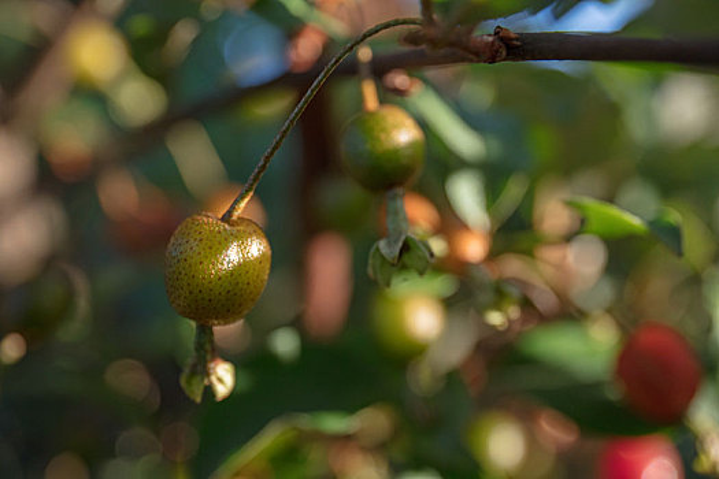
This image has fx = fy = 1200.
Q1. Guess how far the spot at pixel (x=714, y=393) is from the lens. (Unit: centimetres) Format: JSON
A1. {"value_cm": 18.1}

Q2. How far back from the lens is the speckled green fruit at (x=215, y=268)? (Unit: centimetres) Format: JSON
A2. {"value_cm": 11.2}

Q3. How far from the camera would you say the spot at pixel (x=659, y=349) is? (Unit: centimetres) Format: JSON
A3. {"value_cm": 16.3}

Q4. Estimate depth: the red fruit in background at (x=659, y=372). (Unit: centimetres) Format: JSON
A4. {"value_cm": 15.8}

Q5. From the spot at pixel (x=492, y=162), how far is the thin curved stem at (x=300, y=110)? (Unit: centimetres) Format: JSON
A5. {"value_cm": 6.2}

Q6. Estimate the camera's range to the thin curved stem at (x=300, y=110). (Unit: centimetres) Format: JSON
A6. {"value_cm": 11.0}

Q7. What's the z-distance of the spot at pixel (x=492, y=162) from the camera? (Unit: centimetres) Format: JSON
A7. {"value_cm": 16.7}

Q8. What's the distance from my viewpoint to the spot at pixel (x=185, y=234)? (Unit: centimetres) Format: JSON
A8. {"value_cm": 11.3}

